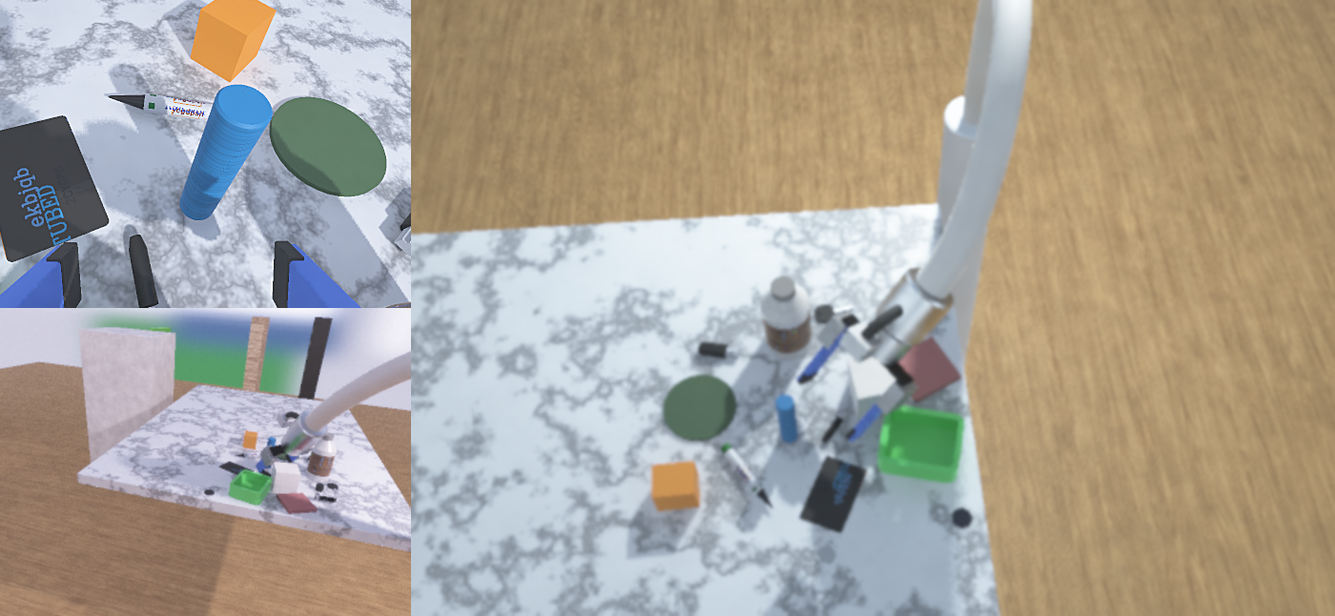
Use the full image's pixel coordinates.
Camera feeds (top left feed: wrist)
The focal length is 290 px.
Measured along the approach axis, the fingertips are short of the marker by 9 cm.
The lateral offset of the card from the gripper fingertips is 8 cm to the left.
The gap between the jaw tips and the coaster @ (327, 147) is about 16 cm.
The left/right gap between the gripper fingers and the block @ (231, 33) measures 4 cm to the right.
The up/down offset of the card from the tool axis, in the gripper's frame, is 3 cm up.
The Euclidean distance from the gripper fingertips to the plug @ (143, 281) is 3 cm.
To point straight at the marker, the robot's hand shifts in its camera picture up.
